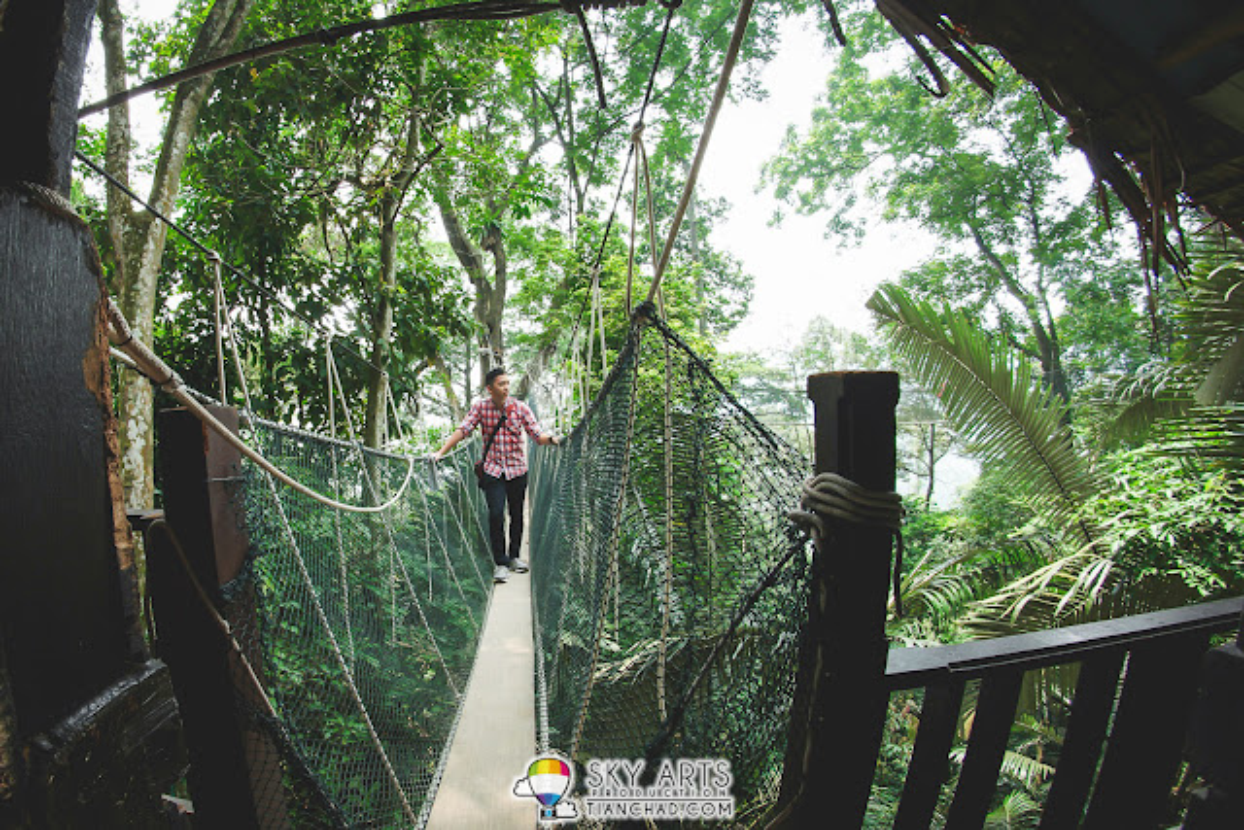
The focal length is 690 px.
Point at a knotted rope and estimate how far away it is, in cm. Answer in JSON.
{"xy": [854, 512], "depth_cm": 150.7}
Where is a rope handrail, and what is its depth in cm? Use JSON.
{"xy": [212, 422], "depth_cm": 209.3}
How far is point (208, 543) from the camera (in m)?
2.14
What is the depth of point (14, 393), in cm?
129.0
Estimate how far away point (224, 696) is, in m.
2.18
